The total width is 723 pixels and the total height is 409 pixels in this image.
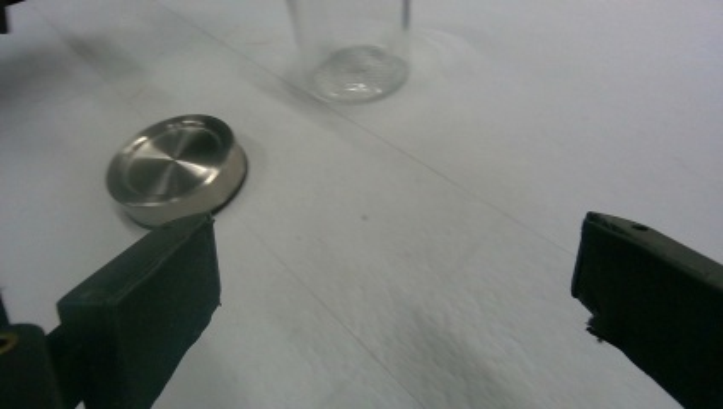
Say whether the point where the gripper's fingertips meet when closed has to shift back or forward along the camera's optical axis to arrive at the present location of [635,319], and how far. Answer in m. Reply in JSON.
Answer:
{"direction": "back", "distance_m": 0.039}

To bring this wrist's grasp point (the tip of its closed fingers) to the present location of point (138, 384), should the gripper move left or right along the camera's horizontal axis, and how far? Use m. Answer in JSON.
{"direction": "left", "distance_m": 0.046}

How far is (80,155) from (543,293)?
0.28m

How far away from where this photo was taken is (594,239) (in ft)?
0.27

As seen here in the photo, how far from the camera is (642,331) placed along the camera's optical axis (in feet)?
0.24

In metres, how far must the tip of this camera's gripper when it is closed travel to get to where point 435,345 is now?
0.07

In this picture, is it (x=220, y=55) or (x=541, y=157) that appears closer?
(x=541, y=157)

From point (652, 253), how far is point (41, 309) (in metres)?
0.24

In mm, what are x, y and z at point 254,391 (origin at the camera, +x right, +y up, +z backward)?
(-41, -73, -144)

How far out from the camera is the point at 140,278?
0.06 metres

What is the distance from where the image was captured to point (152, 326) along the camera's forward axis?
6.5 centimetres

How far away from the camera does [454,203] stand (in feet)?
0.62

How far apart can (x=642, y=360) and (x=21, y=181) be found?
1.036 ft

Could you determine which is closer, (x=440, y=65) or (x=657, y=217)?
(x=657, y=217)

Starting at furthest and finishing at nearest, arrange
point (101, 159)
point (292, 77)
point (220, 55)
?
point (220, 55)
point (292, 77)
point (101, 159)

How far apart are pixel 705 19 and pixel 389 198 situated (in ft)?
0.93

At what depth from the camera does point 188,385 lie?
148 mm

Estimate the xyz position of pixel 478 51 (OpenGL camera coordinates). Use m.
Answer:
(0.086, 0.112, -0.272)

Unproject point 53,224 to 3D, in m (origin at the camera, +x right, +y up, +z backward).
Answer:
(-0.173, -0.011, -0.207)

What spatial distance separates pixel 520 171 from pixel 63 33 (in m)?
0.43

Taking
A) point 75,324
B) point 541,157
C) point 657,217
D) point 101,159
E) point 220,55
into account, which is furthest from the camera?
point 220,55

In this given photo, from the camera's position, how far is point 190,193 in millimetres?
188

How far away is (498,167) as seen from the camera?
20.1cm

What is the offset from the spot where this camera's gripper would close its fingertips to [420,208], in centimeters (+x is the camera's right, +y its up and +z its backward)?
(2.2, 0.4, -7.8)

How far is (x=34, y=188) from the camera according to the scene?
0.23 m

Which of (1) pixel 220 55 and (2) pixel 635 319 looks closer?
(2) pixel 635 319

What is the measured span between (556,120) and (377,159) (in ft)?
0.36
